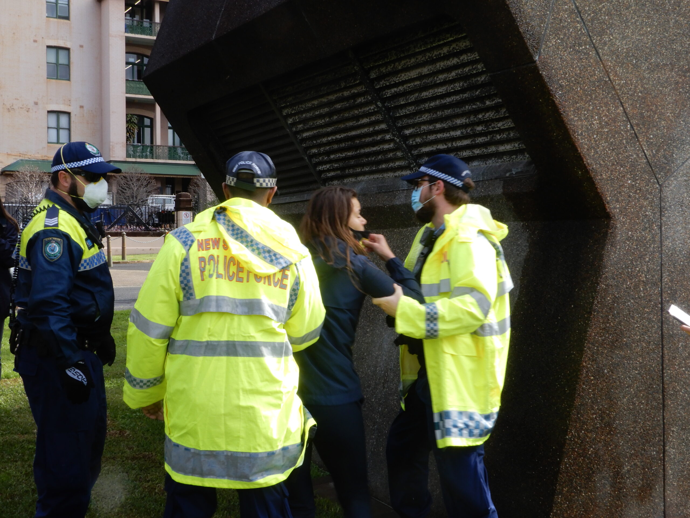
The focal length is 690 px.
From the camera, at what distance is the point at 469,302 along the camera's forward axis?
9.82ft

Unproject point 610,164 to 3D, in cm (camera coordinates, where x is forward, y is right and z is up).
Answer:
(374, 143, 51)

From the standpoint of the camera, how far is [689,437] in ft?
12.8

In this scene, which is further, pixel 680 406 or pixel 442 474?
pixel 680 406

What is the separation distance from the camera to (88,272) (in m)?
3.70

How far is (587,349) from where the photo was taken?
3.64m

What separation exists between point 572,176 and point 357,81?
1.95 metres

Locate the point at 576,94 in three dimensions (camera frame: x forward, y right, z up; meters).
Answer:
(3.66, 1.22, 0.87)

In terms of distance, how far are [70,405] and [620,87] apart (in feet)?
11.1

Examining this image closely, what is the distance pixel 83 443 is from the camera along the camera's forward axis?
3574 millimetres

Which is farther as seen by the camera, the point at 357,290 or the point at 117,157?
the point at 117,157

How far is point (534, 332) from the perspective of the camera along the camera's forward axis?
388 cm

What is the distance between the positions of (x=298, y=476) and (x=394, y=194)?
235 centimetres

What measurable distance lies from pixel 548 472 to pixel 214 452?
1.87m

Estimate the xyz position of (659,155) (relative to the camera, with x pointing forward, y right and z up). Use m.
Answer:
(3.92, 1.78, 0.58)

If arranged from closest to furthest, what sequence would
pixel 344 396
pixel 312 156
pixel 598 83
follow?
pixel 344 396
pixel 598 83
pixel 312 156

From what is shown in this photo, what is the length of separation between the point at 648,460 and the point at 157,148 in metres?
45.5

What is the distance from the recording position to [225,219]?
2822 millimetres

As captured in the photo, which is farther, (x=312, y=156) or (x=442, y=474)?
(x=312, y=156)

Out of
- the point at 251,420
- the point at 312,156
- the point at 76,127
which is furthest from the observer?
the point at 76,127

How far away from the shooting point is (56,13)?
1668 inches

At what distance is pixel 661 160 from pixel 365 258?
6.21 ft

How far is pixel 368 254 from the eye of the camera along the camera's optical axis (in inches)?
139
